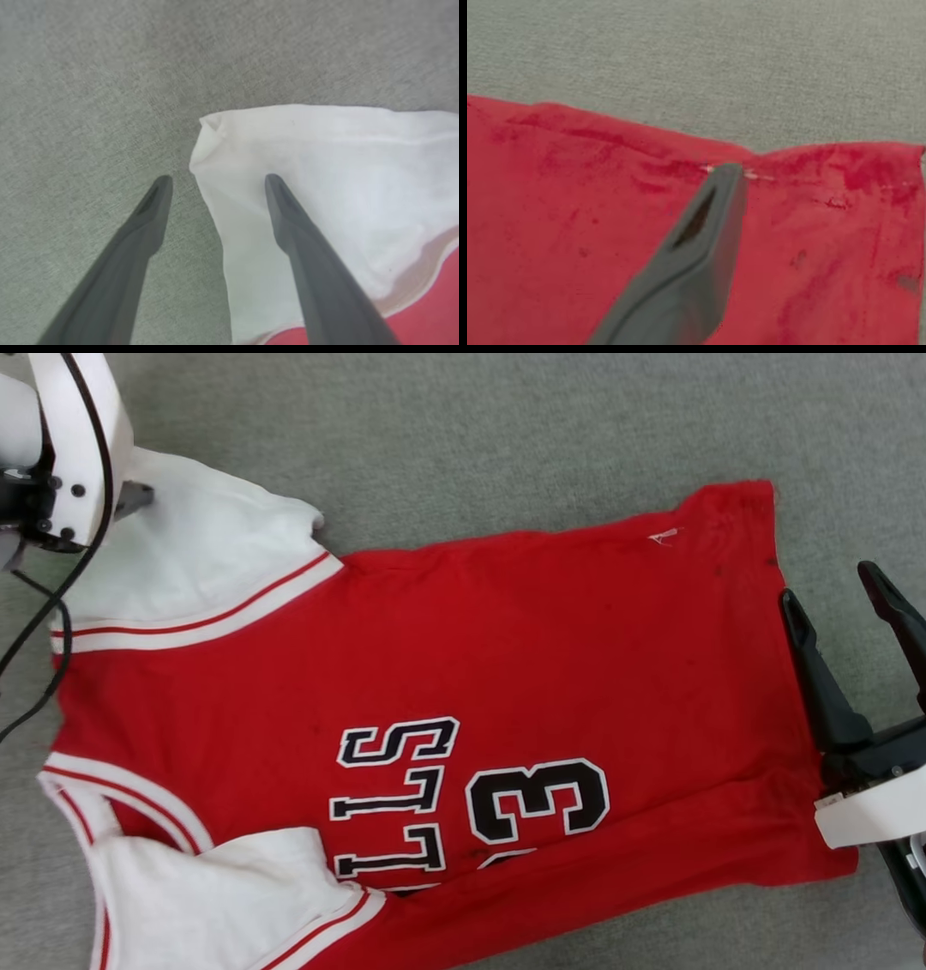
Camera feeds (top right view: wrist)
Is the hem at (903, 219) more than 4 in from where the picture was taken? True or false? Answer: True.
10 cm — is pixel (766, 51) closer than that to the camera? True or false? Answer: False.
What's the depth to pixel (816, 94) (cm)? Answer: 24.8 cm.
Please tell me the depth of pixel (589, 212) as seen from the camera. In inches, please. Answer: 8.4 in.
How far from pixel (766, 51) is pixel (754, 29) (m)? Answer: 0.023 m.
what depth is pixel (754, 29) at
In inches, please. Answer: 11.7 in.
